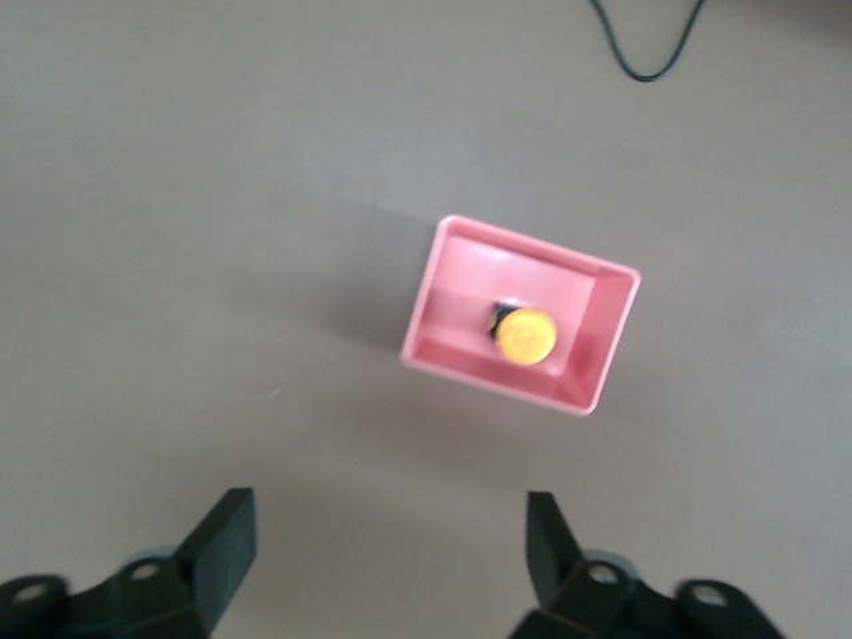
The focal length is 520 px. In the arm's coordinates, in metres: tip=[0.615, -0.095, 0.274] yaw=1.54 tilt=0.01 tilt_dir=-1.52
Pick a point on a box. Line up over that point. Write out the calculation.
Box: pixel (446, 313)
Where the gripper would land: (417, 353)
Error right in the picture ≈ 0.025 m
Error up in the picture ≈ 0.035 m
Picture right, in the arm's axes = (cos(yaw), sin(yaw)) = (cos(1.54), sin(1.54)) = (0.031, 1.000)
Picture up, in the arm's axes = (-sin(yaw), cos(yaw)) = (-1.000, 0.031)
Move = error right * picture right + error up * picture up = 0.025 * (0.031, 1.000) + 0.035 * (-1.000, 0.031) = (-0.034, 0.026) m
Goal = tip + move = (0.615, -0.095) + (-0.034, 0.026) = (0.581, -0.069) m
Length of the move = sqrt((-0.034)^2 + 0.026^2) = 0.043 m
Already lined up (within 0.02 m)? 0.043 >= 0.02, so no
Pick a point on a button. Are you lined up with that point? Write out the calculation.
Button: pixel (525, 336)
Where the gripper would land: (417, 353)
Error right in the picture ≈ 0.075 m
Error up in the picture ≈ 0.027 m
Picture right, in the arm's axes = (cos(yaw), sin(yaw)) = (cos(1.54), sin(1.54)) = (0.031, 1.000)
Picture up, in the arm's axes = (-sin(yaw), cos(yaw)) = (-1.000, 0.031)
Move = error right * picture right + error up * picture up = 0.075 * (0.031, 1.000) + 0.027 * (-1.000, 0.031) = (-0.025, 0.076) m
Goal = tip + move = (0.615, -0.095) + (-0.025, 0.076) = (0.590, -0.019) m
Length of the move = sqrt((-0.025)^2 + 0.076^2) = 0.080 m
Lined up (within 0.02 m)? 0.080 >= 0.02, so no
